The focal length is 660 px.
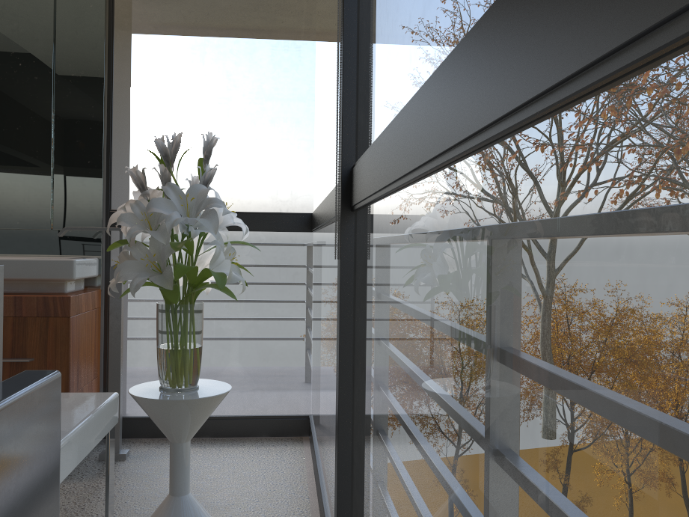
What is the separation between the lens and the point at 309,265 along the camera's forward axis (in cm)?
892

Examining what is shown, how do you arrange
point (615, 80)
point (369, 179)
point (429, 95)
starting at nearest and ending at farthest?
point (429, 95), point (369, 179), point (615, 80)

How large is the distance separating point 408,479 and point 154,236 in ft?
4.30

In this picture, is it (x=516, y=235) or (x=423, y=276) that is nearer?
(x=423, y=276)

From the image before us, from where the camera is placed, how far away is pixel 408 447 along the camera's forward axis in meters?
1.43

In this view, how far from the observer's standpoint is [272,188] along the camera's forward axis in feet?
18.8

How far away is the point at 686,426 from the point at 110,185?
9.13 feet

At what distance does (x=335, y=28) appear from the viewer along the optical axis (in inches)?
157

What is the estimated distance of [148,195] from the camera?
1990 mm

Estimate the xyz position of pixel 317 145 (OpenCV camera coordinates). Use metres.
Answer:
(-0.15, -0.63, 3.68)

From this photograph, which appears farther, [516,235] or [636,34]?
[516,235]

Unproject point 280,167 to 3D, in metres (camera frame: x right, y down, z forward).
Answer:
(-0.55, -0.78, 5.67)

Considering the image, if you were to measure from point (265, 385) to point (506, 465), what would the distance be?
20.5 feet

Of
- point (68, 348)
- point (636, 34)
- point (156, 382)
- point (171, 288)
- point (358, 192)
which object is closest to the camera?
point (636, 34)

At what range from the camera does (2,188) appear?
9.97 ft

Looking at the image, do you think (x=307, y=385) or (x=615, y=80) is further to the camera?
(x=307, y=385)

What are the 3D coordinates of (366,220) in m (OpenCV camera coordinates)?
(0.09, -0.15, 2.68)

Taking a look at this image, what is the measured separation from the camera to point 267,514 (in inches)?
89.9

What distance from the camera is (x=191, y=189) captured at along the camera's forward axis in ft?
6.37

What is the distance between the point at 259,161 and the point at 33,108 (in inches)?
107

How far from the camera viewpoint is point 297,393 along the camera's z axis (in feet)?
27.1

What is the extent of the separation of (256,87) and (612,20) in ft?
18.8

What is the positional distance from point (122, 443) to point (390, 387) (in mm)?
41510
